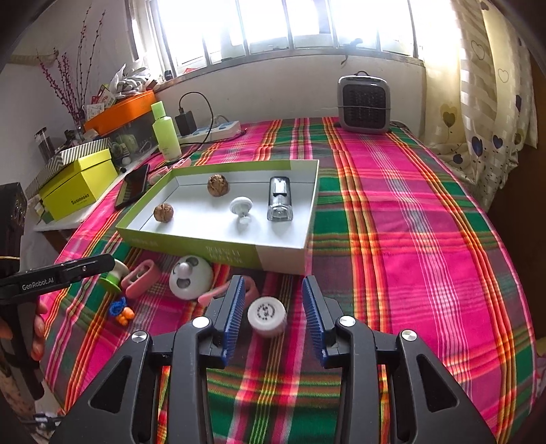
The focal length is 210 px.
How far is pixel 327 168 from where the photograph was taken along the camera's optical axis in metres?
0.302

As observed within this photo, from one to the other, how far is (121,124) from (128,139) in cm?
6.1

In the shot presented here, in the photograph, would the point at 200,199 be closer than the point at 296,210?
No

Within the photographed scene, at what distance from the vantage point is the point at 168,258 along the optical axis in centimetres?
21.9

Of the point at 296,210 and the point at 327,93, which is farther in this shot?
the point at 327,93

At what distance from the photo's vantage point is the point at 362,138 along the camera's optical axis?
0.383 meters

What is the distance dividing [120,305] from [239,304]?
15.3 centimetres

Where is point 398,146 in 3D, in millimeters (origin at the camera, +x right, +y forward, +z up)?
(256, 343, 167)

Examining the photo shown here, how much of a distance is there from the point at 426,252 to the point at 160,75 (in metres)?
0.894

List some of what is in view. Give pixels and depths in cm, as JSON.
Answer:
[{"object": "small white round cap", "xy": [267, 315], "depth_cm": 13.7}, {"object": "shallow green-and-white tray", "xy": [280, 254], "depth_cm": 16.3}, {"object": "bright plaid cloth", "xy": [409, 218], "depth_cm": 20.1}]

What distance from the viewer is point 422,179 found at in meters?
0.253

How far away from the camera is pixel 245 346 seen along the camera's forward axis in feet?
0.455

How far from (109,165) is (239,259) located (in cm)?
58.3

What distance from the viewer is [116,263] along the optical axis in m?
0.182

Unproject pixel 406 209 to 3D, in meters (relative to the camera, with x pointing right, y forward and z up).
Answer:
(0.159, 0.210, 0.024)

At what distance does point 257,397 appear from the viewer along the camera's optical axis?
0.107 m

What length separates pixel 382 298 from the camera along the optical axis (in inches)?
5.73

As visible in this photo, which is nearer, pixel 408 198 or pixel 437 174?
pixel 408 198
